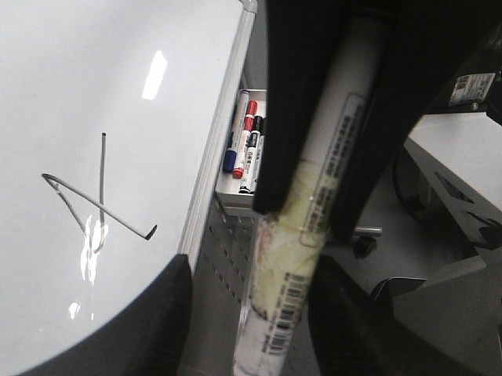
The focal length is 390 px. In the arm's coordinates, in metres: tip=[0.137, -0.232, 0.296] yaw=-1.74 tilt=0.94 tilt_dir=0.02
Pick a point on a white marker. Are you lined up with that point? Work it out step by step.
White marker: at (314, 227)
Spot straight below the gripper: (250, 282)
Gap right in the picture ≈ 0.021 m
Gap up in the picture ≈ 0.008 m
Picture right, in the arm's axes = (cos(yaw), sin(yaw)) = (cos(-1.74), sin(-1.74)) = (-0.168, -0.986)
Picture up, in the arm's axes = (-sin(yaw), cos(yaw)) = (0.986, -0.168)
Move = gap right · picture right + gap up · picture up = 0.021 · (-0.168, -0.986) + 0.008 · (0.986, -0.168) = (0.004, -0.022) m
New position = tip + move = (0.137, -0.232) + (0.004, -0.022) = (0.141, -0.254) m
Distance to move = √(0.004² + (-0.022)²) = 0.022 m
Lined up (within 0.02 m)? 0.022 ≥ 0.02, so no
